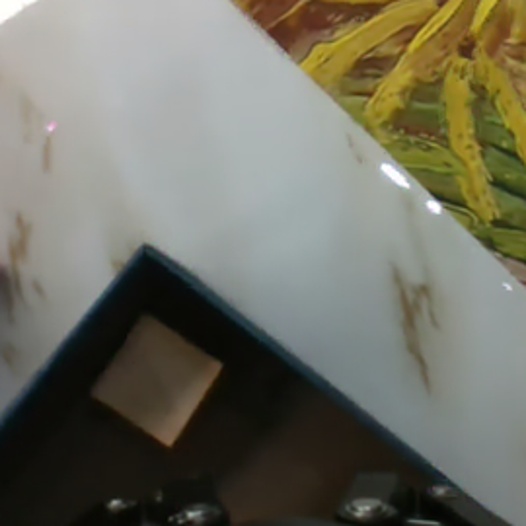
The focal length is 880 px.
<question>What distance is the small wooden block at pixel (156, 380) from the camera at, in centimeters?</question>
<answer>28.9 centimeters</answer>
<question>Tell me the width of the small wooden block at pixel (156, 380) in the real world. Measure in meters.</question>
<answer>0.032 meters</answer>
